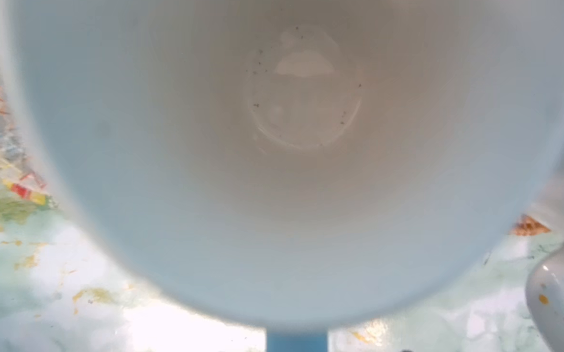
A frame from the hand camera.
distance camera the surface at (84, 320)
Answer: ~0.18 m
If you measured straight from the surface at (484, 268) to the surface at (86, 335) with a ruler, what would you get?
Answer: ~0.22 m
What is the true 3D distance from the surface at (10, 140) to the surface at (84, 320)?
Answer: ~0.09 m
